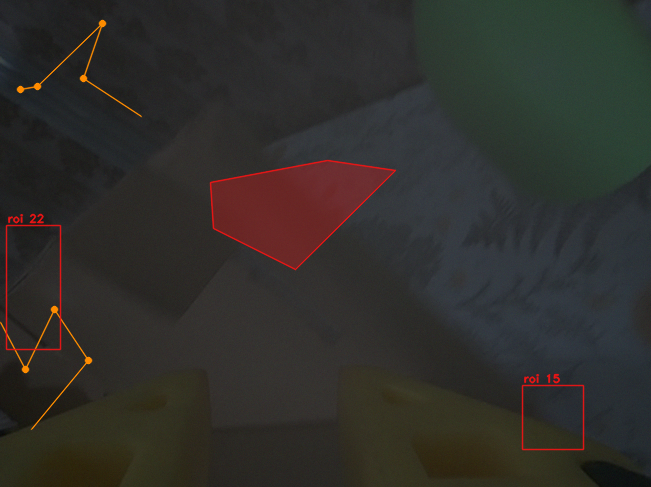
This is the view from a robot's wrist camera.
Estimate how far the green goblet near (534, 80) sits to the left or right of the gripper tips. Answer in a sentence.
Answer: My estimate is 93 mm right.
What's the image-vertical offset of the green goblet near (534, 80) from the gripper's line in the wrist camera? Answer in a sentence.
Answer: The green goblet near (534, 80) is 4 mm up.
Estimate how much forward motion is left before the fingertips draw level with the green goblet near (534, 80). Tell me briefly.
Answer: Estimated 138 mm.
